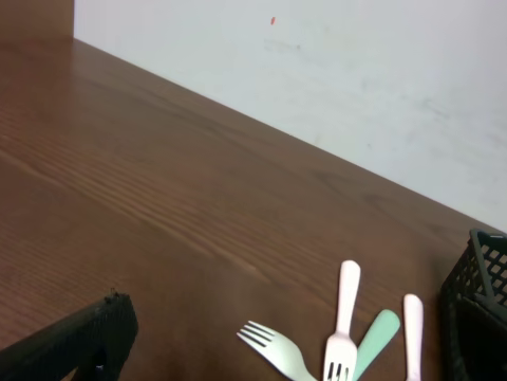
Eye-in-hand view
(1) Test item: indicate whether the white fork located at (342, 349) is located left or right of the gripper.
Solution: right
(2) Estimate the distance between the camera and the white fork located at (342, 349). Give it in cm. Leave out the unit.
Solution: 30.0
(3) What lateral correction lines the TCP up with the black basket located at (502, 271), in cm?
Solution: 23.3 right
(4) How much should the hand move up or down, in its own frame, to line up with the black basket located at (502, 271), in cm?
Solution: 17.4 down
